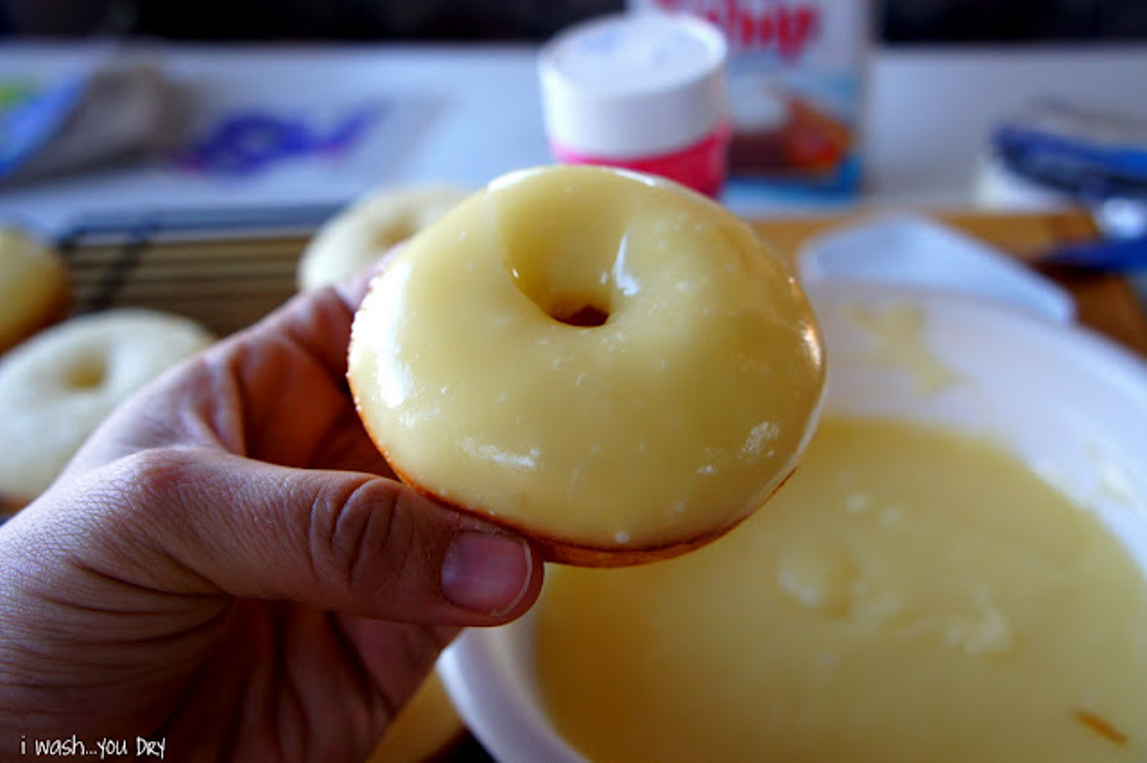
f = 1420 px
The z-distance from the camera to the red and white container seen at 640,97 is 34.5 cm.
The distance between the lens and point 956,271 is 39.4 cm.
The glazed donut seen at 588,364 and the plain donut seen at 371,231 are 16.4 cm apart.
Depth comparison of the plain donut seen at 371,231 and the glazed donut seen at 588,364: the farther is the plain donut.
